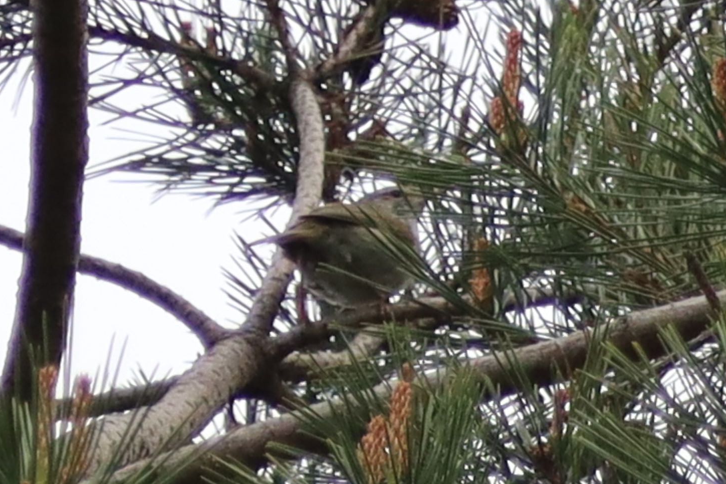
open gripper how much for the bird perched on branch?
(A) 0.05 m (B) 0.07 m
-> (B) 0.07 m
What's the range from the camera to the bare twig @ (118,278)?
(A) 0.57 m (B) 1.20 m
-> (B) 1.20 m
